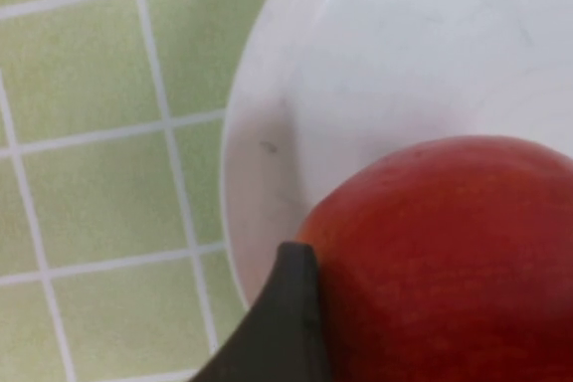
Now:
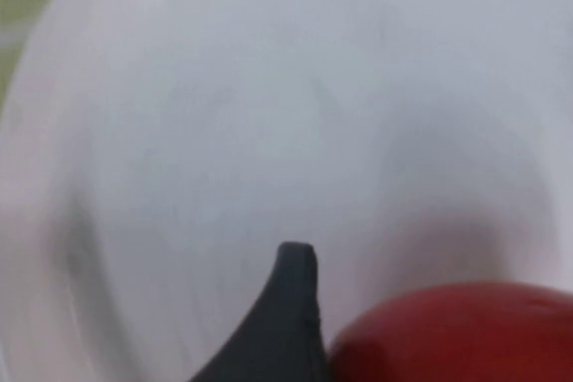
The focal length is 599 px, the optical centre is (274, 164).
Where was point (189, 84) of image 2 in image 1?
[396, 5]
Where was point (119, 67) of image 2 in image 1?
out of view
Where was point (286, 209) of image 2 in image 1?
[467, 125]
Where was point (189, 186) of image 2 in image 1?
[382, 98]
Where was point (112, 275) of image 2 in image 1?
[304, 171]
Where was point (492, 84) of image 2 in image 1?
out of view
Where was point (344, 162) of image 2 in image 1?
[526, 87]
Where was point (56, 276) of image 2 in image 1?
[261, 164]
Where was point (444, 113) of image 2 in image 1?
out of view
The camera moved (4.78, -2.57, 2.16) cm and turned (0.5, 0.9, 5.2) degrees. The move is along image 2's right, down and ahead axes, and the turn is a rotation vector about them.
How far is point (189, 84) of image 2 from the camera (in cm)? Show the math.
In image 1: (396, 5)
Lens distortion: small
With the camera's turn undone = (396, 5) rotated by (-0.5, -0.9, -5.2) degrees = (371, 1)
Disparity in x = 371 - 189 = 182 px
Pixels from centre = 371 - 274 = 97 px
Depth = (focal length · move right - pixels from centre · move ahead) / disparity = (599 · 4.78 - 97 · 2.16) / 182 = (2863.22 - 209.52) / 182 = 2653.7 / 182 = 14.6 cm
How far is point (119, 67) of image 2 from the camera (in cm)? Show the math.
In image 1: out of view, so can't triangulate
Depth by eye ≈ 14.3 cm
